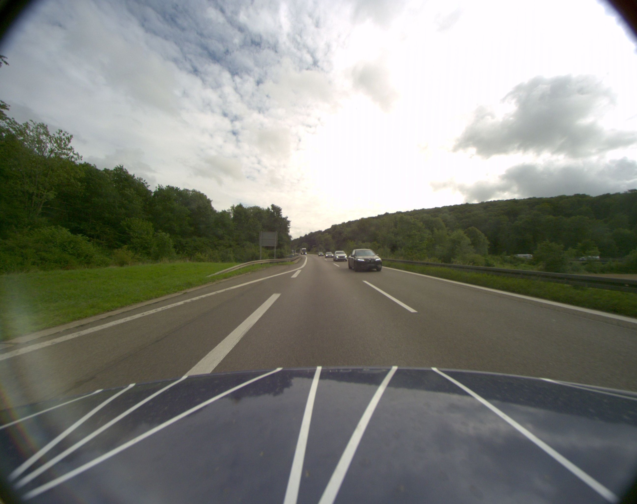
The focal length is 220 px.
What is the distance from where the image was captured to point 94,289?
9174mm

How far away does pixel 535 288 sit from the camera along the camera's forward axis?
7014 millimetres

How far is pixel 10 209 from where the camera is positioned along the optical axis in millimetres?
24600

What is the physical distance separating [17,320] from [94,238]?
46743 mm

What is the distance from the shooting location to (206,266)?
69.4 ft

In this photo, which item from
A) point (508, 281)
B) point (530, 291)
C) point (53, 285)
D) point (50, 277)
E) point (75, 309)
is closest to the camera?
point (75, 309)

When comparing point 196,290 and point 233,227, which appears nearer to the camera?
point 196,290

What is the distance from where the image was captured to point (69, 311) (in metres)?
6.00

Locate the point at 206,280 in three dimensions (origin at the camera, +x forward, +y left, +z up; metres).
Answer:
(11.99, 6.08, -1.41)

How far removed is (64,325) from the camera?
523 cm

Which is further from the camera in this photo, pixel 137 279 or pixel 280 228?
pixel 280 228

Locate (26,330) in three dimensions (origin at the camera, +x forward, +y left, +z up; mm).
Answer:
(4711, 6169, -1592)

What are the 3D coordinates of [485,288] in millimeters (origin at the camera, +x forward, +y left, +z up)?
(8743, -6473, -1317)

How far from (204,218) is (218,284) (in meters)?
46.6

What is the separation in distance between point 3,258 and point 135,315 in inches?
444

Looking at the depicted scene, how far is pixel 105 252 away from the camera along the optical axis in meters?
35.9

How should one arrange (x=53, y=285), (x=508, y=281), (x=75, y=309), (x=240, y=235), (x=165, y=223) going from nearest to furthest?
1. (x=75, y=309)
2. (x=508, y=281)
3. (x=53, y=285)
4. (x=165, y=223)
5. (x=240, y=235)

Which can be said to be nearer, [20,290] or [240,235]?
[20,290]

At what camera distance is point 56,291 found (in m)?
8.56

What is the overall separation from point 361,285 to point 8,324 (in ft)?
34.4

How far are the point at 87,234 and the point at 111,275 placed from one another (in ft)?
144

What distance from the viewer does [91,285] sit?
33.3 ft

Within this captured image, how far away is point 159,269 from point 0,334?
44.2 feet
